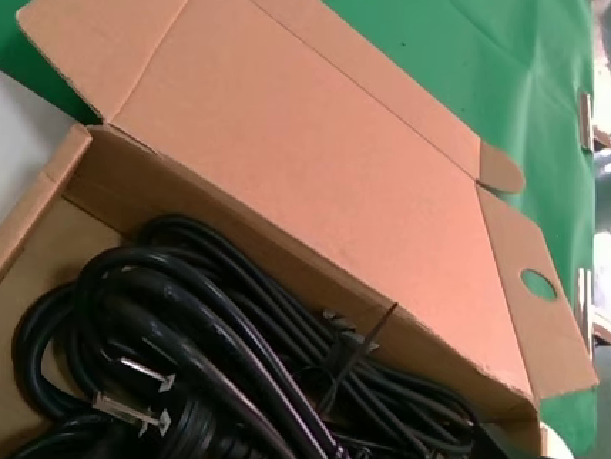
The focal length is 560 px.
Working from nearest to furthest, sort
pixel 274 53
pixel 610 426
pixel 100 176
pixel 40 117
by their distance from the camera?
pixel 100 176 < pixel 40 117 < pixel 274 53 < pixel 610 426

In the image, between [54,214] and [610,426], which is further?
[610,426]

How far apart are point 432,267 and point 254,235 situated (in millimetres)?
103

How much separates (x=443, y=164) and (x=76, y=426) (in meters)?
0.270

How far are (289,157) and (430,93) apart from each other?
20.4 cm

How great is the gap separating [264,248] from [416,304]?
0.075 metres

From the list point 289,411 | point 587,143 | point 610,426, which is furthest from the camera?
point 610,426

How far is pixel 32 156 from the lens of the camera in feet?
0.725

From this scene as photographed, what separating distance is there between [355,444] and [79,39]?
200 millimetres

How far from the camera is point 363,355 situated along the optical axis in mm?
247

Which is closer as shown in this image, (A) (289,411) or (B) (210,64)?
(A) (289,411)

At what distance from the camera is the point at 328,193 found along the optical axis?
0.845 feet

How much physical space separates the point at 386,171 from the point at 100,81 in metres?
0.163

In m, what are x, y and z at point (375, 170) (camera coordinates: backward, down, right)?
(-0.301, -0.032, 0.037)

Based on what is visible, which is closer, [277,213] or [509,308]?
[277,213]

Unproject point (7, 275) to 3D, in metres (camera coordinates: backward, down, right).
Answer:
(-0.202, 0.017, -0.111)

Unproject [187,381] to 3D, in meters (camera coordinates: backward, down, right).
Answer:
(-0.182, 0.049, -0.039)

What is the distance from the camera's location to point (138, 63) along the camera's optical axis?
222mm

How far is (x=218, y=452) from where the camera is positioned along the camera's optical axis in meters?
0.190

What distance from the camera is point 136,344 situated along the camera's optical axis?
18.8 centimetres

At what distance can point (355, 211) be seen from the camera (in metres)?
0.263

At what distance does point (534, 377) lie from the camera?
0.280 metres

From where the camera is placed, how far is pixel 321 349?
0.233m
